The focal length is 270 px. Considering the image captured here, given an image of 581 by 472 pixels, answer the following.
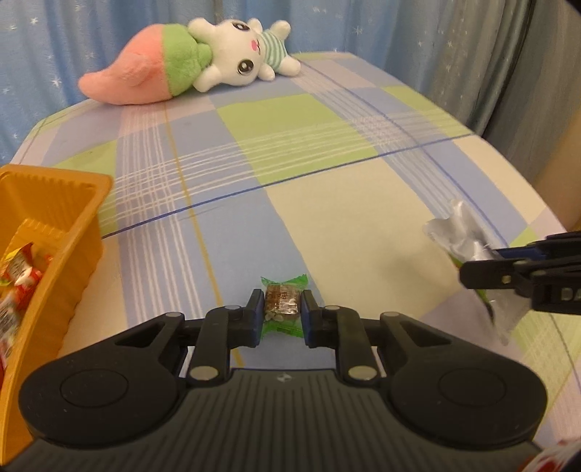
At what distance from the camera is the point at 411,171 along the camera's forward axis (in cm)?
28.5

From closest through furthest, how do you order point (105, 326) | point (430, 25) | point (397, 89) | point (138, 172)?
point (105, 326)
point (138, 172)
point (397, 89)
point (430, 25)

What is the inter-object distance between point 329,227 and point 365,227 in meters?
0.03

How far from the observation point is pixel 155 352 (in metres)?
0.07

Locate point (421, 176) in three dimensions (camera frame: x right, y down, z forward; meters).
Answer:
(0.159, -0.062, 0.281)

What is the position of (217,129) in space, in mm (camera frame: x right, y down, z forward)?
(-84, -127, 320)

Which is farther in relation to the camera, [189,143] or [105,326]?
[189,143]

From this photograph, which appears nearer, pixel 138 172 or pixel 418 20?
pixel 138 172

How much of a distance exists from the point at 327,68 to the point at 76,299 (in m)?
0.56

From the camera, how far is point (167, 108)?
1.188 feet

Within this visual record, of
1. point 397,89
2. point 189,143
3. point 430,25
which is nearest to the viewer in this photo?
point 189,143

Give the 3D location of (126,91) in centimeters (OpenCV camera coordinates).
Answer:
(-24.4, -21.5, 32.8)

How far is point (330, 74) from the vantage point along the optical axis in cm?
45.7

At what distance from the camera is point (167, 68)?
1.011 feet

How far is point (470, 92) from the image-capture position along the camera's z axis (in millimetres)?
872

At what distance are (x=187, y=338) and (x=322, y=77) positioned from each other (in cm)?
49.0

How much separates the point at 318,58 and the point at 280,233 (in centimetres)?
49.5

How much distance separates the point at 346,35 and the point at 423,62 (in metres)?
0.29

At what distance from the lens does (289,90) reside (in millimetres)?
397

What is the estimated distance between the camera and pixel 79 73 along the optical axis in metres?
0.41

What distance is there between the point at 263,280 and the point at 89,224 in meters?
0.13

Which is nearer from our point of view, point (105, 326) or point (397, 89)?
point (105, 326)

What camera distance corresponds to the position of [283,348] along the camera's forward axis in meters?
0.17
